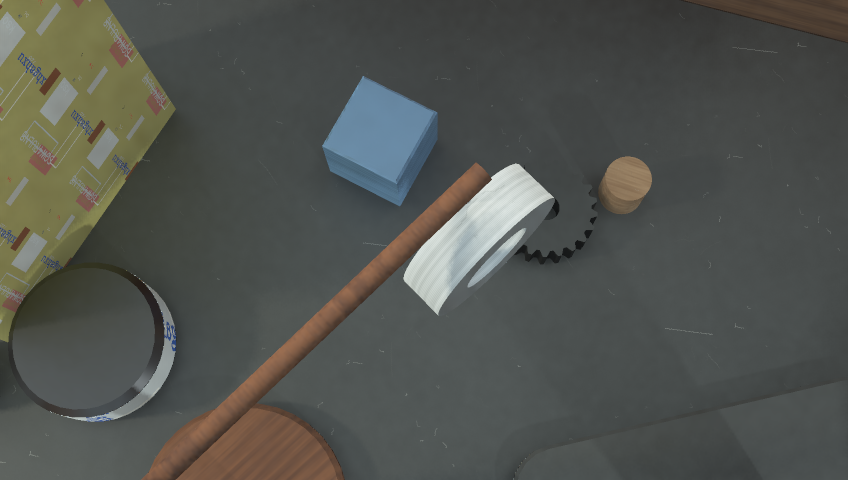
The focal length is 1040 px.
i need the depth for point (393, 147)
Answer:
Around 57.5 centimetres
How far away does the cylinder at (624, 185) sit from the point where this was shot?
Answer:
Around 58.7 centimetres
Measure point (775, 382) to the cylinder at (624, 185), straight line.
Answer:
Around 13.9 centimetres
Give the depth of the can at (91, 342) relative to the camera.
Answer:
Around 56.2 centimetres
the depth at the block at (381, 140)?
Answer:
Around 57.6 centimetres
